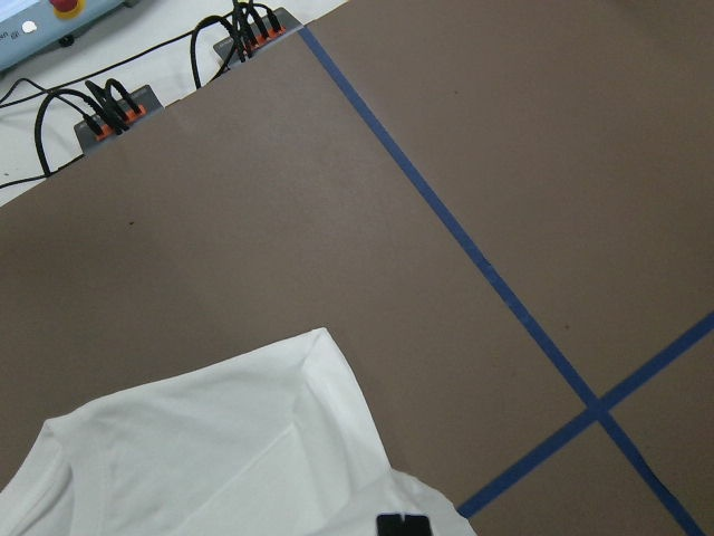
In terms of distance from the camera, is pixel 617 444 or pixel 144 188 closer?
pixel 617 444

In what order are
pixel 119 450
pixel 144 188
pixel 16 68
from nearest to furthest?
pixel 119 450 < pixel 144 188 < pixel 16 68

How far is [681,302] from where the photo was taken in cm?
38.3

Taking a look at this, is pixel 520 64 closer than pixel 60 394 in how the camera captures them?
No

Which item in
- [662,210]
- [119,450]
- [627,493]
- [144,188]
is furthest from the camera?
[144,188]

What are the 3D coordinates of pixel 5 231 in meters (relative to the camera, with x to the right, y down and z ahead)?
(-0.295, -0.029, 0.429)

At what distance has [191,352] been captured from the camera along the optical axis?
392mm

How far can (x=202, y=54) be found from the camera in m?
0.580

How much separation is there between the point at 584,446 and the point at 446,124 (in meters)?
0.270

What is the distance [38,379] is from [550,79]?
480 mm

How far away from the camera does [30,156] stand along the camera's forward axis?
0.562 metres

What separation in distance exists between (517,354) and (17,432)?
373mm

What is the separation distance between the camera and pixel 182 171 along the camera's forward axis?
17.23 inches

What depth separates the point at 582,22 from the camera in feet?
1.505

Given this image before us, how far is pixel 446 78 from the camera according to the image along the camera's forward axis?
0.450 m

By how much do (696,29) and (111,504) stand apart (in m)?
0.609

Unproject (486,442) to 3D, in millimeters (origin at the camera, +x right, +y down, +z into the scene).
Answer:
(90, 124, 361)

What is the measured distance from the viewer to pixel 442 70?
45.2cm

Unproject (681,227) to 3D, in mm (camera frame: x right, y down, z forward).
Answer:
(250, -30, 400)

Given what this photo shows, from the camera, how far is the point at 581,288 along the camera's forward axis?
0.390m

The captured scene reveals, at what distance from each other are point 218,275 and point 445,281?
0.179 meters

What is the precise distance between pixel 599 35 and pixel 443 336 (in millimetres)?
305

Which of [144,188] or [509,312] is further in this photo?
[144,188]
